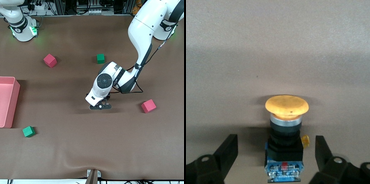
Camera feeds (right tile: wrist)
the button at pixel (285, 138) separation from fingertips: 2.9 centimetres.
